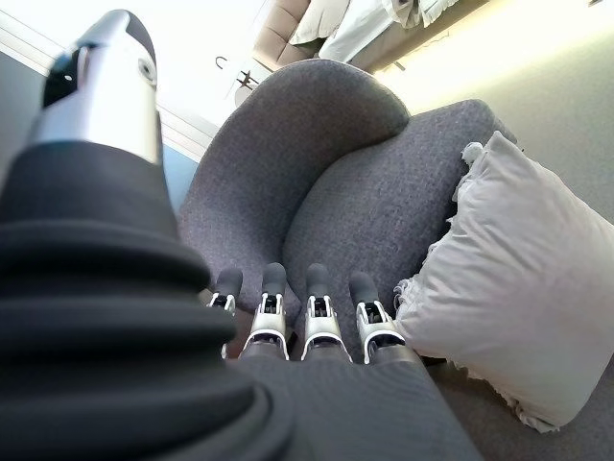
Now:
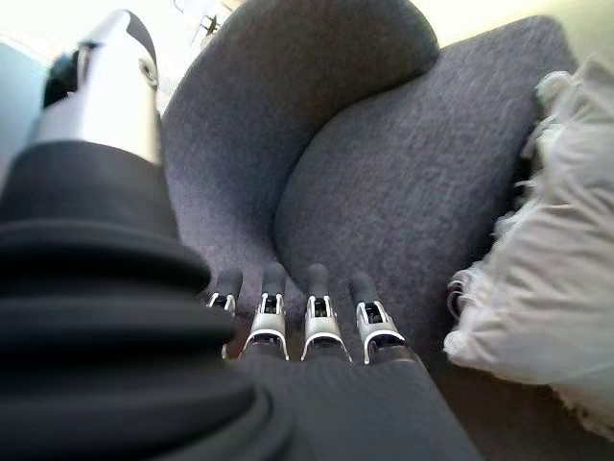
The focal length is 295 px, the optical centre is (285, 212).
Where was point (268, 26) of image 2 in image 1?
[284, 97]
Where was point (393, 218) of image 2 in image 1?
[362, 242]
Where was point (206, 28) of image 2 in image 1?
[241, 81]
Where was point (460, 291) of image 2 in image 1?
[399, 293]
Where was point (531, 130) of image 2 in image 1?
[458, 182]
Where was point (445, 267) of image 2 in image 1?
[392, 277]
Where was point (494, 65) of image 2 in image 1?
[436, 135]
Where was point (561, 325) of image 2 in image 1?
[457, 316]
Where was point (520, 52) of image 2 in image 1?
[452, 127]
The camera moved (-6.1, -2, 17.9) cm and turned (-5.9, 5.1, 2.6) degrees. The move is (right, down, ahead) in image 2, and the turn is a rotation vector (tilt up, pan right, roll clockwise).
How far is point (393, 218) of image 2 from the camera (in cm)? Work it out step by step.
Same point in image 1: (362, 242)
Lens distortion: small
Without the rotation = (362, 242) rotated by (5.9, -5.1, -2.6) degrees = (335, 208)
Shift in x = 335 − 393 = -58 px
Pixels from centre = 335 − 285 = 50 px
Depth = (focal length × move right − pixels from centre × move ahead) ÷ shift = (295 × (-6.1) − 50 × 17.9) ÷ (-58) = (-1799.5 − 895) ÷ (-58) = -2694.5 ÷ (-58) = 46.5 cm
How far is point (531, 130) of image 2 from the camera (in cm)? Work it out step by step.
Same point in image 1: (458, 182)
Lens distortion: too large to triangulate
Estimated depth ≈ 41.2 cm
